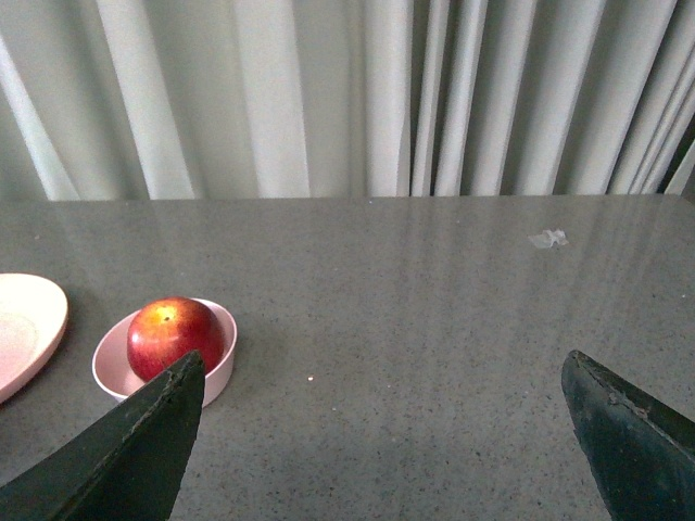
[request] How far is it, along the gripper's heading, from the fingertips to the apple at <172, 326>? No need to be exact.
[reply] Close to 19 centimetres.
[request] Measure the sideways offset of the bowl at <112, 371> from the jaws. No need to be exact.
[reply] Looks like 21 centimetres to the left.
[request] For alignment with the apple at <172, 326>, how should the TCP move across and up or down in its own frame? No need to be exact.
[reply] In the end effector's frame, pointing the fingers straight at the apple at <172, 326> calls for a shift of 15 centimetres to the left and 14 centimetres down.
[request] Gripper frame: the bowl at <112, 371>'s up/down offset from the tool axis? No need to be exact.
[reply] That's 19 centimetres down, gripper frame.
